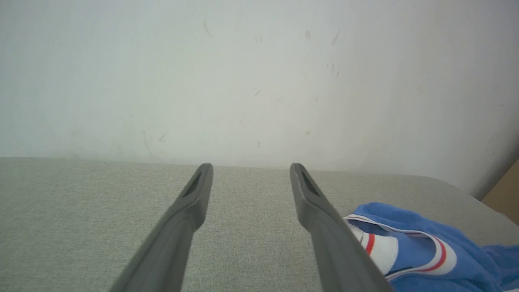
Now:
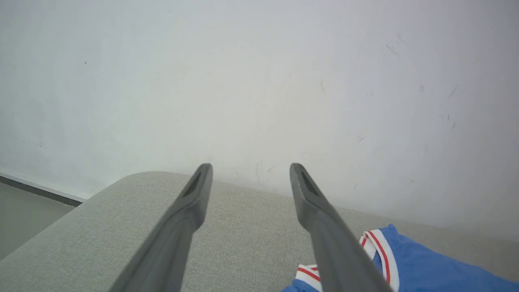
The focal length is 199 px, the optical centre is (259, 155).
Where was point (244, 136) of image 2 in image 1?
[118, 97]
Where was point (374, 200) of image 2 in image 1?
[278, 156]
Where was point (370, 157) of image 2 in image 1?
[269, 111]
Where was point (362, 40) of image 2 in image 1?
out of view
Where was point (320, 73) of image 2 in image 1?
[201, 10]
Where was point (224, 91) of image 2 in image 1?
[73, 33]
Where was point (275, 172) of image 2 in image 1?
[169, 140]
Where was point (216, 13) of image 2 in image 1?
out of view
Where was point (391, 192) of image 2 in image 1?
[291, 146]
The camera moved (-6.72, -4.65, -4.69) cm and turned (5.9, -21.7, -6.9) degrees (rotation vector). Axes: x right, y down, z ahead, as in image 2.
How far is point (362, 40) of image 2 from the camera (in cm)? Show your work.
Same point in image 1: out of view, so can't triangulate
Estimated depth ≈ 38.7 cm
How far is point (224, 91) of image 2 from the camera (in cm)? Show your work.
Same point in image 1: (73, 33)
Lens distortion: too large to triangulate
Estimated depth ≈ 48.8 cm
